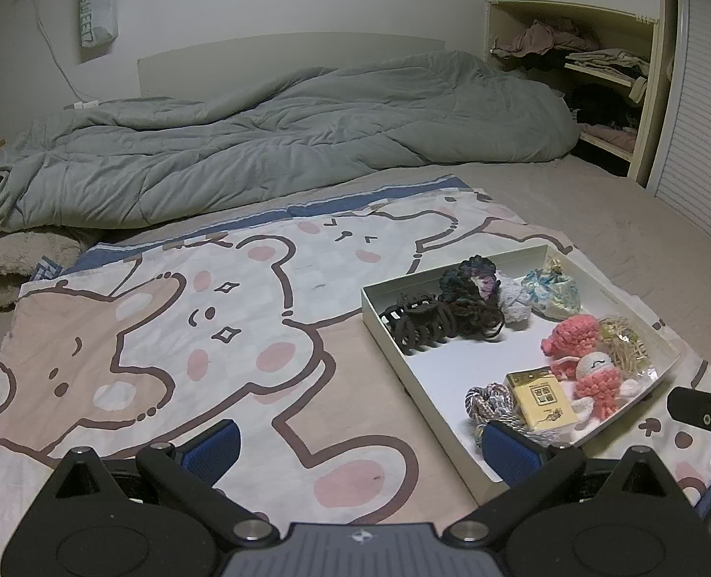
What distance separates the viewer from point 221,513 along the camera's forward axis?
0.059 metres

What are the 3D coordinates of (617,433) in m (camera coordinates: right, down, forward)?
(0.273, 0.140, 0.286)

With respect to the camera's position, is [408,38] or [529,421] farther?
[408,38]

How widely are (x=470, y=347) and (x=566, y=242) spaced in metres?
0.311

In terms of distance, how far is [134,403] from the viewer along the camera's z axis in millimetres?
344

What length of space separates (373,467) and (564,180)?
0.985m

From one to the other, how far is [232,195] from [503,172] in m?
0.705

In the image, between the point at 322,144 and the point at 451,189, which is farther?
the point at 322,144

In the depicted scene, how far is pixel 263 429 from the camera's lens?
1.052ft

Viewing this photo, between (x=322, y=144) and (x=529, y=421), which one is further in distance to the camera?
(x=322, y=144)

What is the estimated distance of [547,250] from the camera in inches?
20.17

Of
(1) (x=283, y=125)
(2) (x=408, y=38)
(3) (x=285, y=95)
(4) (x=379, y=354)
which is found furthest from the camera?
(2) (x=408, y=38)

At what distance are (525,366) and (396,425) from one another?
16.8cm

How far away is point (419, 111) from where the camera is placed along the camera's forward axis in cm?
98.3

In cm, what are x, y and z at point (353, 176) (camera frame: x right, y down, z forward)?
(-0.5, -27.4, 86.3)

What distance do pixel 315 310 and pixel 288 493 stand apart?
0.243 m

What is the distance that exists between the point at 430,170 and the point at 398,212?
0.317 m

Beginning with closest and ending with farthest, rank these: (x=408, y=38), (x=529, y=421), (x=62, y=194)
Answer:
(x=529, y=421) < (x=62, y=194) < (x=408, y=38)

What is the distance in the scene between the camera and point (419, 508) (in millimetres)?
252

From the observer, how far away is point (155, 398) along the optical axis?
1.150 feet

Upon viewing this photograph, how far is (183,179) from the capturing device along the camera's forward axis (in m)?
0.717

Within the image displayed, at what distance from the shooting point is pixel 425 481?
0.273m

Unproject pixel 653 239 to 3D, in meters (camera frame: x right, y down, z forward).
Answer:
(0.716, -0.148, 0.668)
